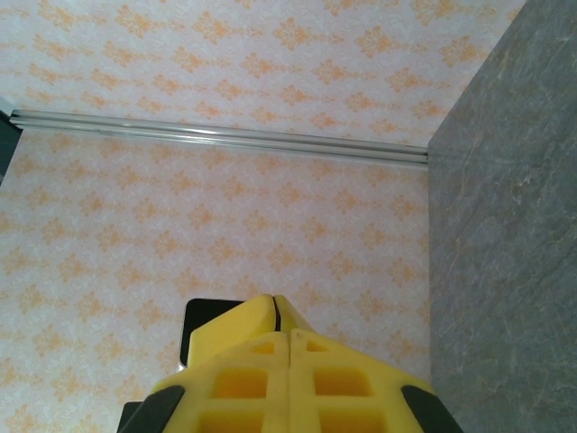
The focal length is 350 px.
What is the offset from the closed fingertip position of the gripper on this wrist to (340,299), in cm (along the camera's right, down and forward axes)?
(9.5, 13.5, 60.3)

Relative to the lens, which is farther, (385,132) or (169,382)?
(385,132)

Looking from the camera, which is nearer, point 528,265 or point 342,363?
point 342,363

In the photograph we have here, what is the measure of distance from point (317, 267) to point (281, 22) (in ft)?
1.462

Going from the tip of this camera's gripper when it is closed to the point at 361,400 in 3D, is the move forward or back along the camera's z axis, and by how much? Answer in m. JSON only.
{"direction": "back", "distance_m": 0.034}

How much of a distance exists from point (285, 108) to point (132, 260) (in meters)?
0.441

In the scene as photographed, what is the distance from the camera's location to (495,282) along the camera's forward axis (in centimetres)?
41.6

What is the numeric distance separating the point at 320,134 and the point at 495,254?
46.0 centimetres

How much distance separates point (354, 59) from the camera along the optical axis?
560 mm

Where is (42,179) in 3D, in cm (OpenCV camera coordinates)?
(-56.6, -7.8, 79.3)

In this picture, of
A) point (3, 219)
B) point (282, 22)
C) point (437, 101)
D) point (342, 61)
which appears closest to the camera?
point (282, 22)

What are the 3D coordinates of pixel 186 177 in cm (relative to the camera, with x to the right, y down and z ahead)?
(-23.7, -8.1, 78.8)

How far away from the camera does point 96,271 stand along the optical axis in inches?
28.41

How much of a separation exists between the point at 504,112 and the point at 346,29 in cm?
24.3

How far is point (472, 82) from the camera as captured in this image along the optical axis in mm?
535

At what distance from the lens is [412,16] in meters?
0.472

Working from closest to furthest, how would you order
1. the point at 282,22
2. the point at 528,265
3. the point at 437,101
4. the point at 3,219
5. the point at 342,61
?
the point at 528,265
the point at 282,22
the point at 342,61
the point at 437,101
the point at 3,219

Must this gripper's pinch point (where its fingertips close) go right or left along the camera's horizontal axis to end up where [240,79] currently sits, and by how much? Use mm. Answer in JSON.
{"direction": "left", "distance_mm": 95}

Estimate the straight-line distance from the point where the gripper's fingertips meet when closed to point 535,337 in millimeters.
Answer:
345

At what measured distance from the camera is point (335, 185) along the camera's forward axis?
77.7cm

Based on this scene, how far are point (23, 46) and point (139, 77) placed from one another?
19.7 centimetres

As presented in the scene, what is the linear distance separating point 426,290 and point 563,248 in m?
0.409

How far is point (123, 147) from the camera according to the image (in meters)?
0.815

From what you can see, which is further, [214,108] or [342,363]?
[214,108]

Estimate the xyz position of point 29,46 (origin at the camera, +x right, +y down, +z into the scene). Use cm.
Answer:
(-46.6, -29.6, 61.9)

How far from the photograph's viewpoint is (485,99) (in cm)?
48.9

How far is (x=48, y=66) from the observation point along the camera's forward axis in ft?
2.178
